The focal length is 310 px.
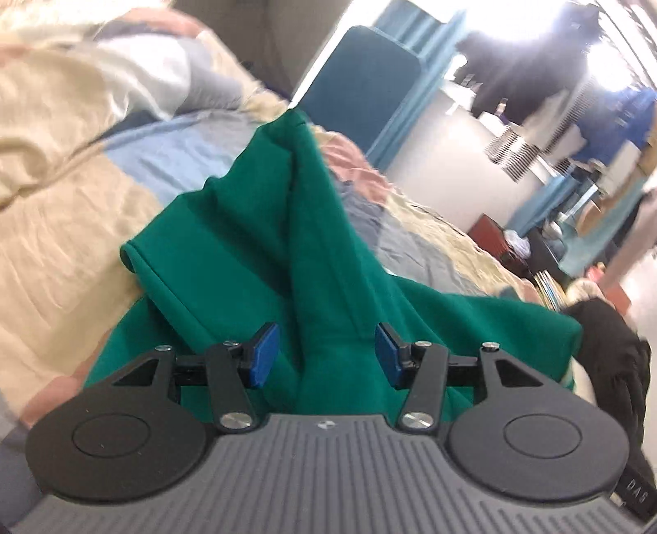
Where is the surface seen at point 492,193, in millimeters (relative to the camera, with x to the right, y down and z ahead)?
(1288, -517, 2128)

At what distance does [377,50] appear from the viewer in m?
1.04

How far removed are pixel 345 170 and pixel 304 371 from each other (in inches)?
19.01

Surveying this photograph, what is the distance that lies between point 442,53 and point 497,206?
4.130 ft

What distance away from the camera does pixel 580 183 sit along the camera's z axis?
48.41 inches

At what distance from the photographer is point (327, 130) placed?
4.015ft

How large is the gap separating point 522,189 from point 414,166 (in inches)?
35.97

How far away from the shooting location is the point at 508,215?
218.6 centimetres

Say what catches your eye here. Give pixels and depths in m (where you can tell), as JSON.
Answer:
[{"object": "black garment", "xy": [607, 340]}, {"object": "green garment", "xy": [254, 230], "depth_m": 0.263}]

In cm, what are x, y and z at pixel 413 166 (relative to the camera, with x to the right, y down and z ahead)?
(64.4, -69.4, 217.0)

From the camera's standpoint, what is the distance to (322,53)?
1094 mm

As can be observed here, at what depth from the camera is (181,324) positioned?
194 millimetres

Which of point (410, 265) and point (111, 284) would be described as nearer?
point (111, 284)

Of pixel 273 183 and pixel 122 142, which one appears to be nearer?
pixel 273 183

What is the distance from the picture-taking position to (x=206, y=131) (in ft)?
1.52

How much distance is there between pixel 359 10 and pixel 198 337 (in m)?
1.46

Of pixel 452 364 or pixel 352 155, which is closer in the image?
pixel 452 364

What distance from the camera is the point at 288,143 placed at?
28.7 centimetres
